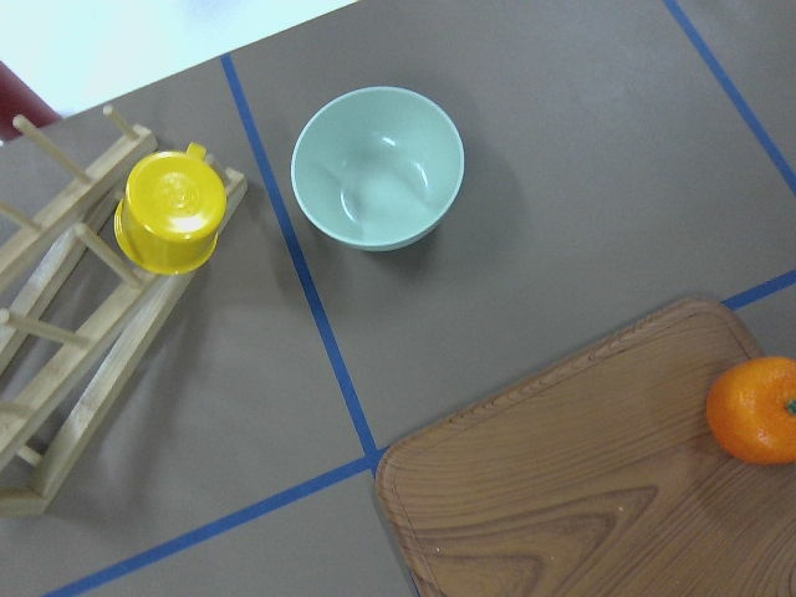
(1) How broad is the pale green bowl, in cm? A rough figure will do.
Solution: 13
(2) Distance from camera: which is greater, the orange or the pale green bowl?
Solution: pale green bowl
